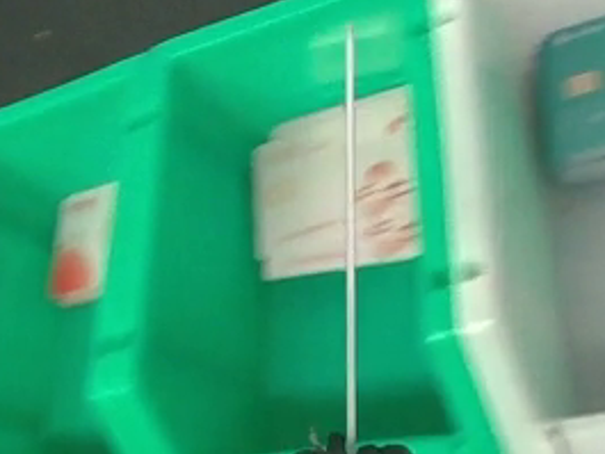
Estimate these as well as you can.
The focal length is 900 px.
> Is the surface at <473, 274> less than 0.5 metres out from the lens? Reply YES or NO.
YES.
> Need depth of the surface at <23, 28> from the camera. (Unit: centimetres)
56.5 centimetres.
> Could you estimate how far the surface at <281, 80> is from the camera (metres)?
0.356 metres.
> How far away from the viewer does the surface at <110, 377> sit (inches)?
11.7 inches.
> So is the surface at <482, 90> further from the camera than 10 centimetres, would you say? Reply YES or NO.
YES.
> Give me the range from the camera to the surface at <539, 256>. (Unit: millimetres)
297 millimetres.
